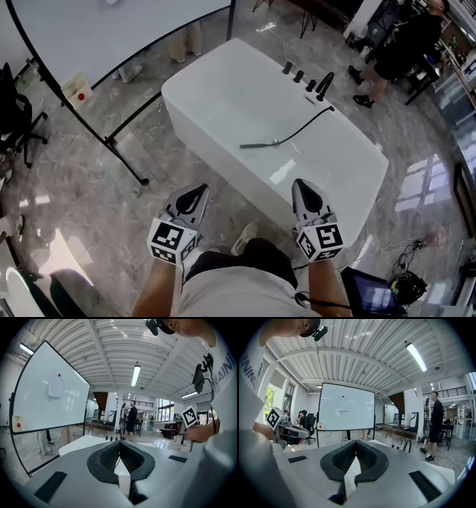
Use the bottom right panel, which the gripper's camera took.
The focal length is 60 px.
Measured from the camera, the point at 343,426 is 3.4 ft away.
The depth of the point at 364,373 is 6.9 ft.
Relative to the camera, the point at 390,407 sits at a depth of 16.4 ft.
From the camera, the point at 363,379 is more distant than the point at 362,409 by 4.6 ft.
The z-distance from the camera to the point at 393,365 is 4.7 ft.
